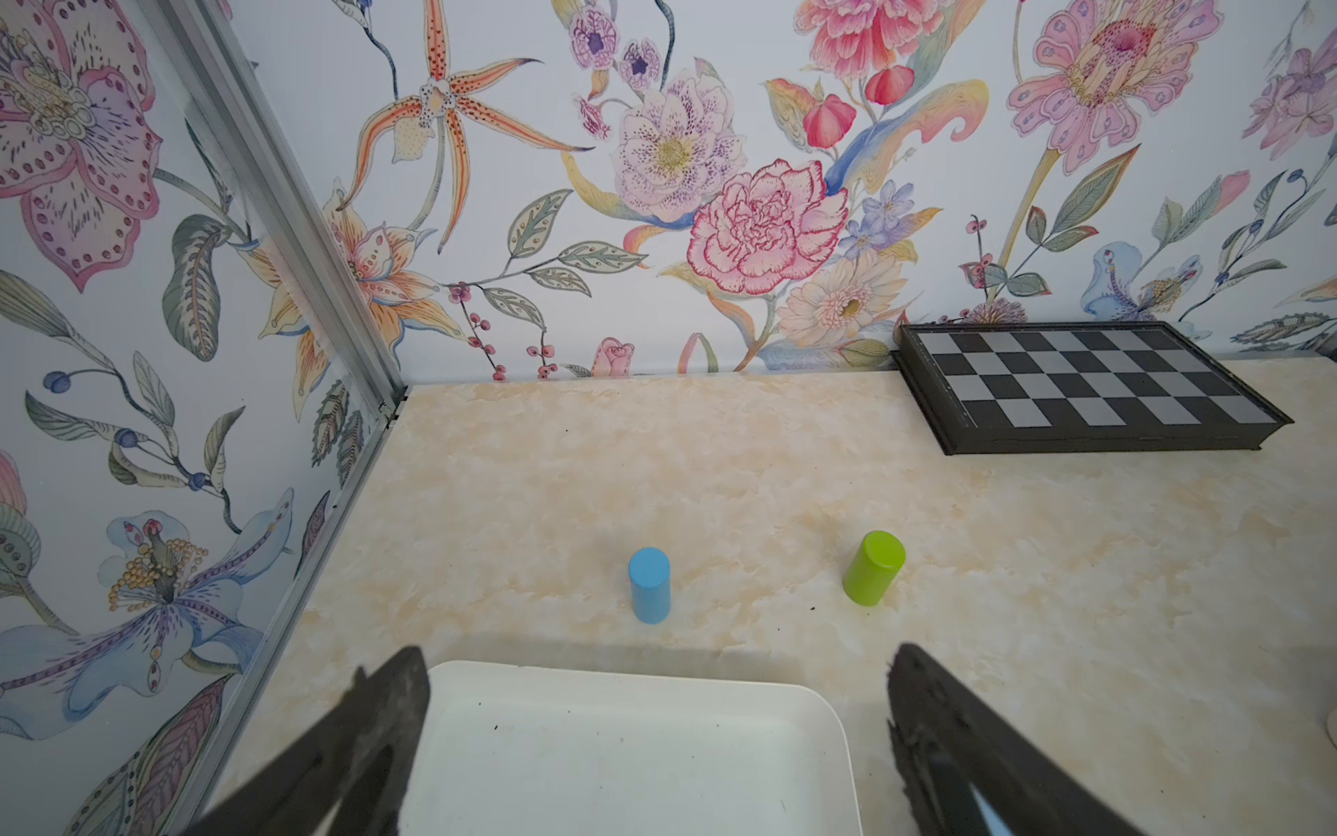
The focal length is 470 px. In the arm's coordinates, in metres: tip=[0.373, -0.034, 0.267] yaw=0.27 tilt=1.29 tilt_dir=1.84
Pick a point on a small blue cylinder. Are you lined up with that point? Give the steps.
Small blue cylinder: at (650, 582)
Where the gripper would land if it went straight down: below the picture
Error right in the picture ≈ -0.011 m
Error up in the picture ≈ 0.126 m
Picture right, in the arm's axes = (cos(yaw), sin(yaw)) = (cos(0.27), sin(0.27)) = (0.964, 0.267)
Picture up, in the arm's axes = (-sin(yaw), cos(yaw)) = (-0.267, 0.964)
Move = error right * picture right + error up * picture up = -0.011 * (0.964, 0.267) + 0.126 * (-0.267, 0.964) = (-0.044, 0.119) m
Goal = tip + move = (0.373, -0.034) + (-0.044, 0.119) = (0.329, 0.085) m
Length of the move = sqrt((-0.044)^2 + 0.119^2) = 0.127 m
Lined up (within 0.02 m)? 0.127 >= 0.02, so no
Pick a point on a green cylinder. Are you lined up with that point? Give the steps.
Green cylinder: at (874, 567)
Where the gripper would land if it went straight down: below the picture
Error right in the picture ≈ 0.150 m
Error up in the picture ≈ 0.137 m
Picture right, in the arm's axes = (cos(yaw), sin(yaw)) = (cos(0.27), sin(0.27)) = (0.964, 0.267)
Picture up, in the arm's axes = (-sin(yaw), cos(yaw)) = (-0.267, 0.964)
Move = error right * picture right + error up * picture up = 0.150 * (0.964, 0.267) + 0.137 * (-0.267, 0.964) = (0.108, 0.172) m
Goal = tip + move = (0.373, -0.034) + (0.108, 0.172) = (0.481, 0.138) m
Length of the move = sqrt(0.108^2 + 0.172^2) = 0.203 m
Lined up (within 0.02 m)? 0.203 >= 0.02, so no
